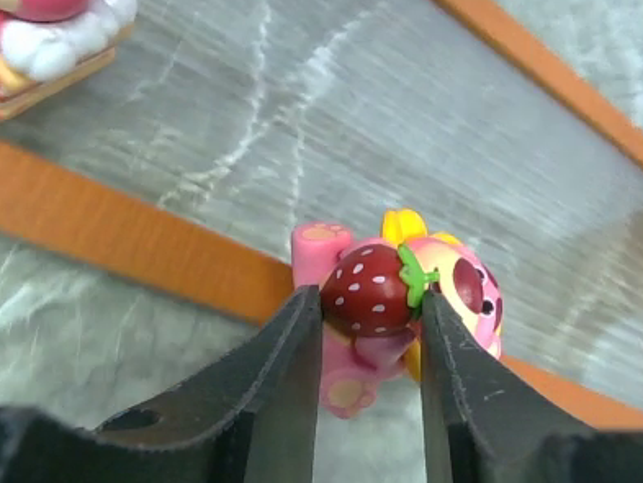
Please determine whether the spot at pixel (31, 43) is closer to the camera than the spot at pixel (149, 53). Answer: yep
Estimate the camera's range to the spot at pixel (313, 357). (in mm) Roughly is fine. Answer: 121 millimeters from the camera.
Which is more close to camera, the spot at pixel (429, 279) or the spot at pixel (306, 208)? Answer: The spot at pixel (429, 279) is nearer.
As seen in the photo, which lies farther from the camera: the spot at pixel (18, 257) or the spot at pixel (238, 190)? Answer: The more distant is the spot at pixel (238, 190).
Judging from the image, how far is the spot at pixel (18, 257) from the spot at pixel (149, 53) (mm)? Roughly is fine. Answer: ~79 millimeters
Length of the straight line joining the spot at pixel (313, 357) and the spot at pixel (429, 279) (mm)? Roughly is fine. Answer: It comes to 42 millimeters.
